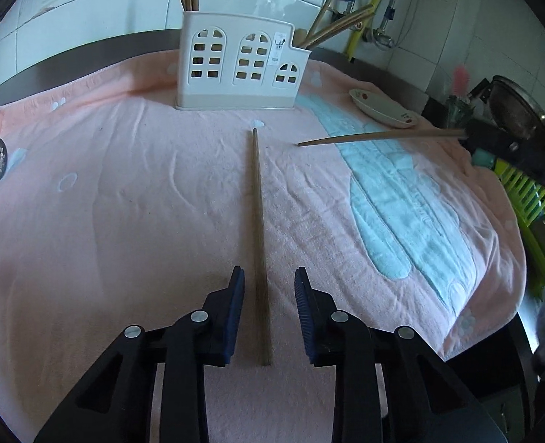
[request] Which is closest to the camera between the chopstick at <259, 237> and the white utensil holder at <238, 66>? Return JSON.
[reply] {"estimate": "chopstick"}
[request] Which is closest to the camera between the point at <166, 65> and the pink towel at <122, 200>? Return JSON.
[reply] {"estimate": "pink towel at <122, 200>"}
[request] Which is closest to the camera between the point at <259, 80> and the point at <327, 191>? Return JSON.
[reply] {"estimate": "point at <327, 191>"}
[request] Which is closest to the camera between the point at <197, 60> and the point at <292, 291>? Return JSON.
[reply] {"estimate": "point at <292, 291>"}
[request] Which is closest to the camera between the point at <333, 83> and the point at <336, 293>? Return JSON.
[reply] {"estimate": "point at <336, 293>"}
